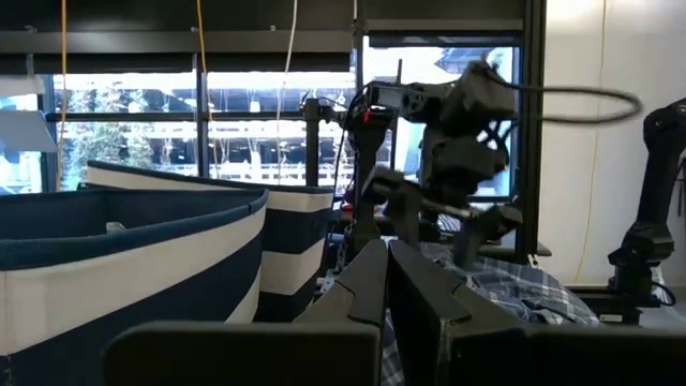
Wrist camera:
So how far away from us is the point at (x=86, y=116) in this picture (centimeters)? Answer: 287.5 centimeters.
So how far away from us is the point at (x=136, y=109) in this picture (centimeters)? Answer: 286.5 centimeters.
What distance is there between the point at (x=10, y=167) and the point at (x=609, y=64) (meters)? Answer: 4.851 meters.
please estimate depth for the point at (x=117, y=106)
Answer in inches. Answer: 112.9 inches.
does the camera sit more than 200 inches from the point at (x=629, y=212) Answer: No.
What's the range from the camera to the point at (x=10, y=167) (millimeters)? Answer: 2877 millimeters.
